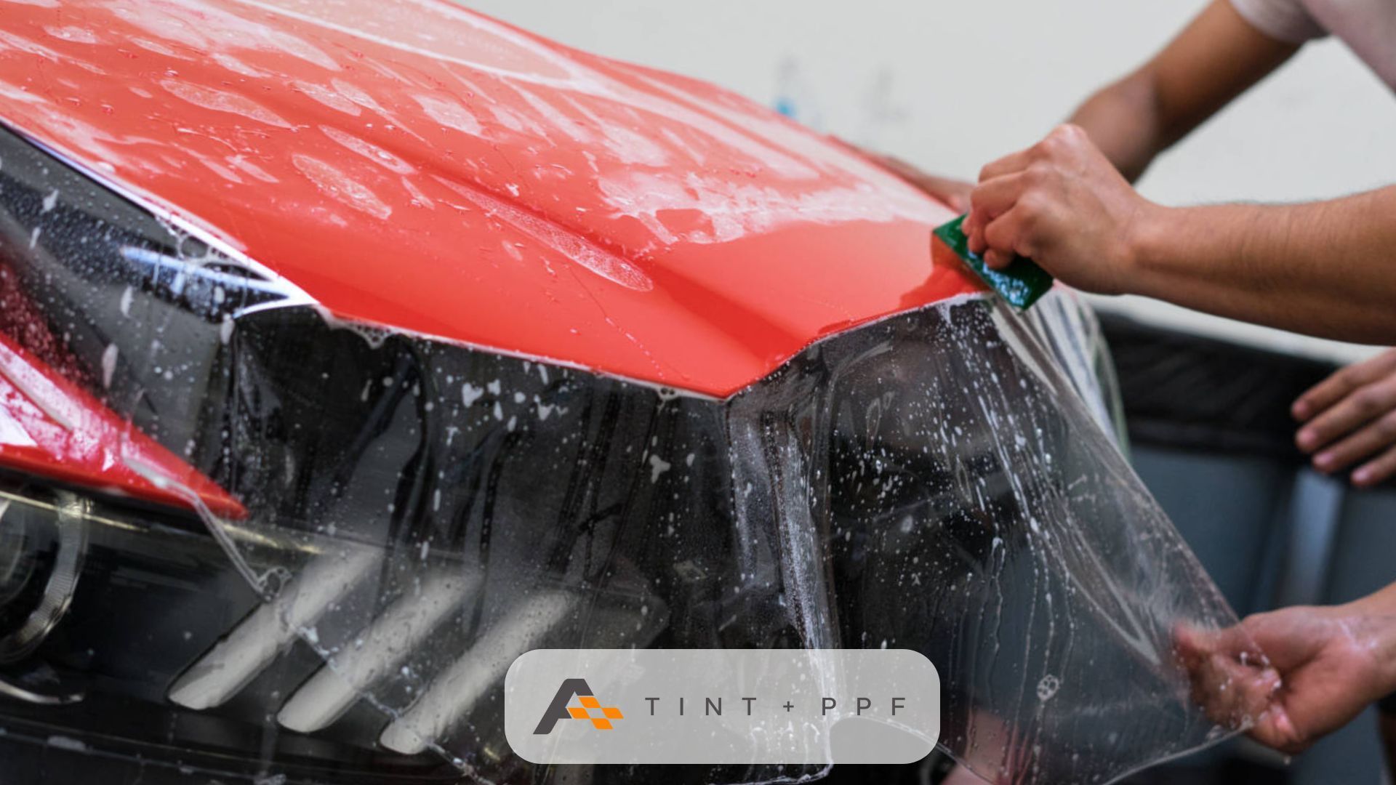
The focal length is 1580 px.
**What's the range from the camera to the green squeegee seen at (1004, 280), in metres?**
Maybe 1.014 metres.

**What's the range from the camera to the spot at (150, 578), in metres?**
Maybe 0.809 metres.

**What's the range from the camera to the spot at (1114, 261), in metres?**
Maybe 0.993 metres.

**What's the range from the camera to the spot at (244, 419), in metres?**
Maybe 0.776 metres.

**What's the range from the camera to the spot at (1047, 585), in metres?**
Maybe 0.950 metres.

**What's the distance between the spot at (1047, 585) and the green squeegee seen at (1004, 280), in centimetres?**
They're about 19.9 centimetres apart.

